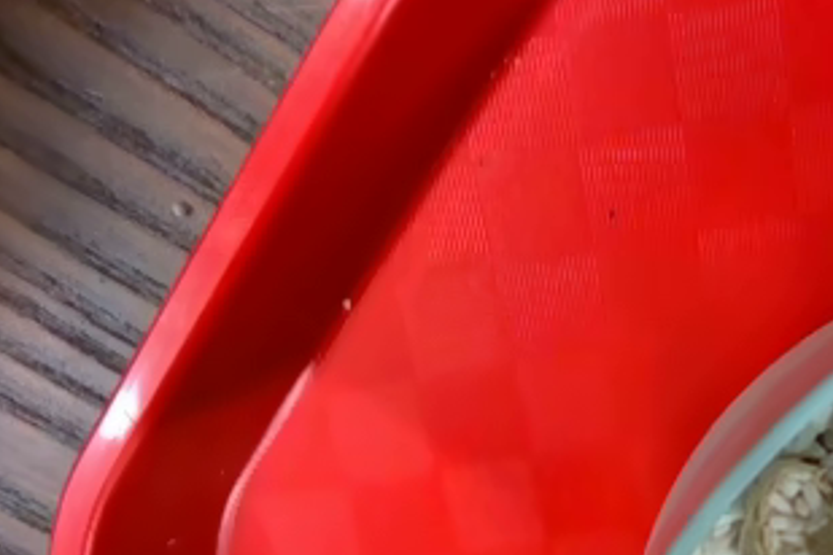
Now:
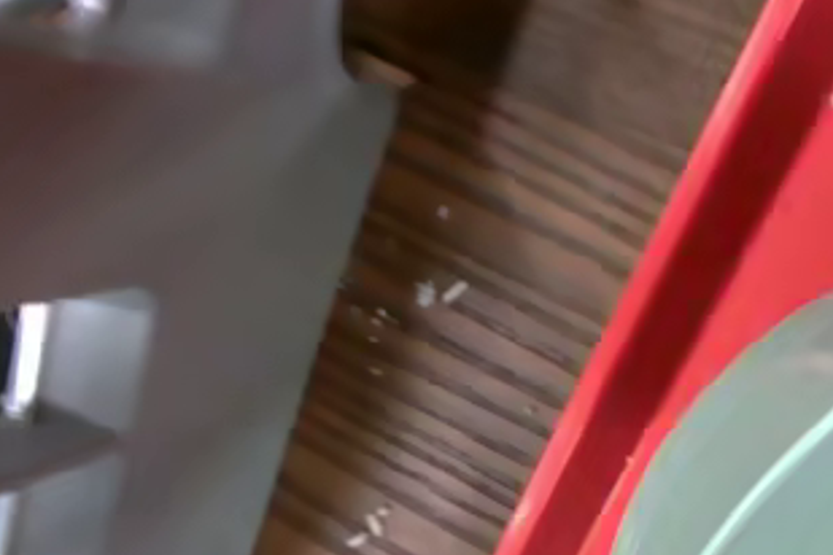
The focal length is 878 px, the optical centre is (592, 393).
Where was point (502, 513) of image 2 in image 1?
[105, 384]
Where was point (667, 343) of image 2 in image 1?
[417, 101]
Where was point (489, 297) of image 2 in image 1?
out of view
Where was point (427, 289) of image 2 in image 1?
out of view
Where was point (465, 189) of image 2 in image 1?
out of view
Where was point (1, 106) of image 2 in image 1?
out of view
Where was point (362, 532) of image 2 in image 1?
out of view
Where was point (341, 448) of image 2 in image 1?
out of view
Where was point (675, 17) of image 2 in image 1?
out of view
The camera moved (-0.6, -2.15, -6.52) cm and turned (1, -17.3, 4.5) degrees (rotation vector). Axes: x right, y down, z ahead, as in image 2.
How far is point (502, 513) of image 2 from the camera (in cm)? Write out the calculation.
Match in image 1: (105, 384)
Lens distortion: small
Without the rotation = (105, 384) rotated by (-1, 17.3, -4.5) degrees = (411, 424)
Shift in x = 411 - 502 = -91 px
Pixels from centre = 411 - 592 = -181 px
Depth = (focal length × move right - pixels from centre × move ahead) / shift = (878 × (-0.6) - (-181) × (-6.52)) / (-91) = (-526.8 - 1180.12) / (-91) = -1706.92 / (-91) = 18.8 cm
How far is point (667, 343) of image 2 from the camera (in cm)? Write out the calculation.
Match in image 1: (417, 101)
Lens distortion: small
Without the rotation = (417, 101) rotated by (-1, 17.3, -4.5) degrees = (663, 127)
Shift in y = 127 - 343 = -216 px
Pixels from centre = 127 - 393 = -266 px
Depth = (focal length × move down - pixels from centre × move ahead) / shift = (878 × (-2.15) - (-266) × (-6.52)) / (-216) = (-1887.7 - 1734.32) / (-216) = -3622.02 / (-216) = 16.8 cm
